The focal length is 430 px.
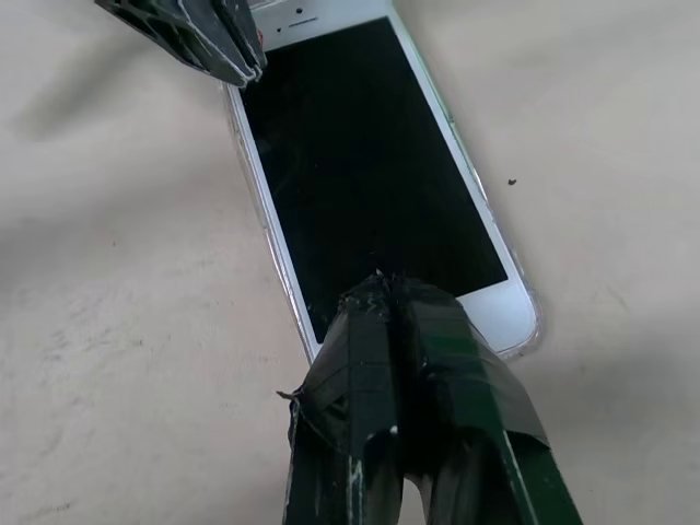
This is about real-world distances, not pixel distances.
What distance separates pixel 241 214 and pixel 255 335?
0.036 meters

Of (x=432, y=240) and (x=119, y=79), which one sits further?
(x=119, y=79)

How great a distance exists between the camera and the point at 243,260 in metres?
0.126

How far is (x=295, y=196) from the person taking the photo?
0.125 m

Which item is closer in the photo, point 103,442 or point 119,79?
point 103,442

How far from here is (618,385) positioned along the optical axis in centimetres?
11.3

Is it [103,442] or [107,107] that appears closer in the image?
[103,442]

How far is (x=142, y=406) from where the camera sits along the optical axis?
4.64 inches

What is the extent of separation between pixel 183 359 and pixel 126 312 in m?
0.023

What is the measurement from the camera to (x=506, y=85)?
0.141 meters

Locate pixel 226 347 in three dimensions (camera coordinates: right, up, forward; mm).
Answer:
(-33, -24, 121)

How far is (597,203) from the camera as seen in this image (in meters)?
0.128

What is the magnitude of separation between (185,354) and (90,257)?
1.76 inches

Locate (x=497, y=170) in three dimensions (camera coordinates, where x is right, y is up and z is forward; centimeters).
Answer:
(4.7, 2.8, 13.1)

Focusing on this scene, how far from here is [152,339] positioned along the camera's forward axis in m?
0.123

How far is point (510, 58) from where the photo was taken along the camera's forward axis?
14.4 centimetres

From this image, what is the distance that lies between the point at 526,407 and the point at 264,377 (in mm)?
75

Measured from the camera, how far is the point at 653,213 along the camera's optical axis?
0.414 feet

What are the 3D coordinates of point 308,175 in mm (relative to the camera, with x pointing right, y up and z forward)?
(-10, 25, 126)

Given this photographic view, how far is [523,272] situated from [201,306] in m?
0.092

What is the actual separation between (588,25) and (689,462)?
0.456ft
